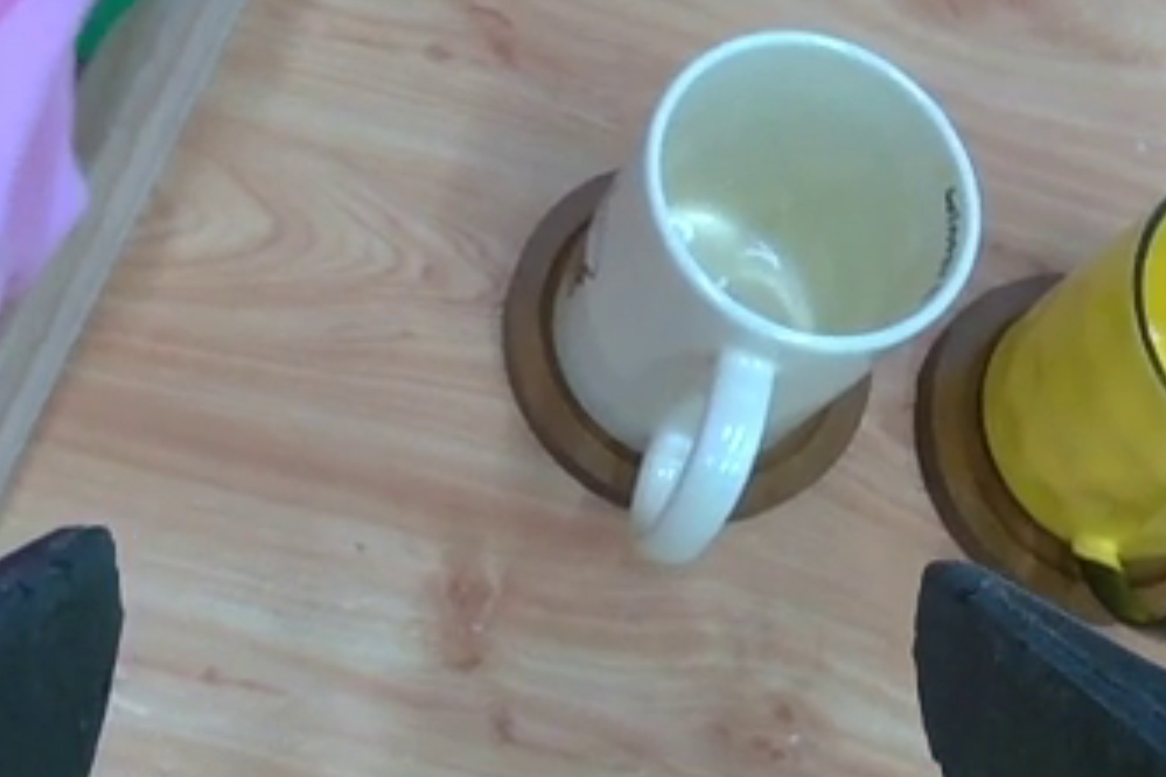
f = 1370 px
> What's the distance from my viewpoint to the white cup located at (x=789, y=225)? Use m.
0.388 metres
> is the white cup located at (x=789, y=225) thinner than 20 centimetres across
Yes
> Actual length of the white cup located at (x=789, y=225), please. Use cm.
11.9 centimetres
